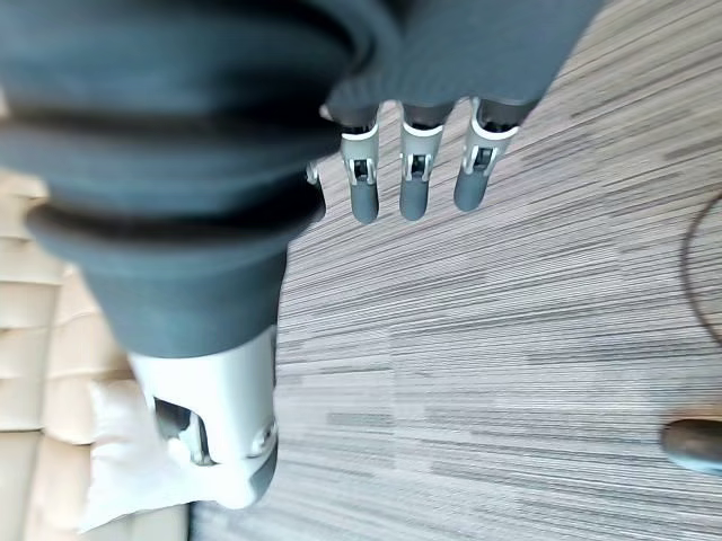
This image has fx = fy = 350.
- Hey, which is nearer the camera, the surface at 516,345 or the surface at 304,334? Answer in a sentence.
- The surface at 516,345 is closest.
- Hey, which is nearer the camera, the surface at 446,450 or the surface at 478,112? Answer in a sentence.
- The surface at 478,112 is closest.
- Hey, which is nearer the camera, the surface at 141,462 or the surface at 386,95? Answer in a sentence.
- The surface at 386,95 is closest.
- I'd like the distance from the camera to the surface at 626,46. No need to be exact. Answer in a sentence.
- I'd estimate 60 centimetres.
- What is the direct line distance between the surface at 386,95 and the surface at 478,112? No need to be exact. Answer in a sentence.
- The distance is about 5 centimetres.
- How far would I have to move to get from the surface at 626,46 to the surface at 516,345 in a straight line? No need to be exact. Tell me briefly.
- Approximately 55 centimetres.
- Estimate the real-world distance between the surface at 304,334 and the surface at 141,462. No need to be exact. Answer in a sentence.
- It's about 58 centimetres.
